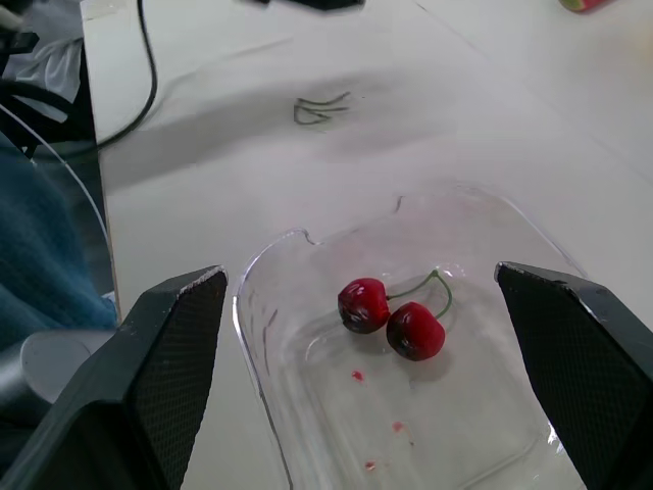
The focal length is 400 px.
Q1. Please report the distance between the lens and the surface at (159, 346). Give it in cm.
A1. The surface at (159, 346) sits about 6.3 cm away.

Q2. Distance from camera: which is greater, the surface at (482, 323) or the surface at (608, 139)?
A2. The surface at (608, 139) is the farther one.

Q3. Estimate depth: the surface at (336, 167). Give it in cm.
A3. The camera is 32.9 cm from the surface at (336, 167).

